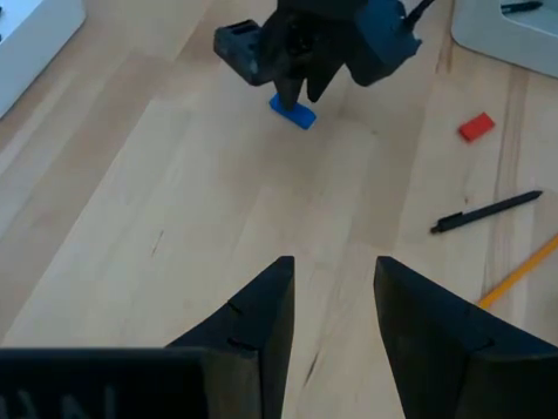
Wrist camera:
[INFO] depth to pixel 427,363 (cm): 7
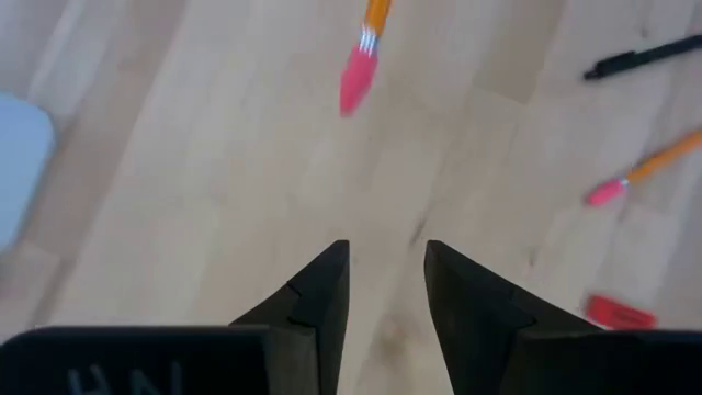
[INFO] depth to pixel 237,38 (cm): 28
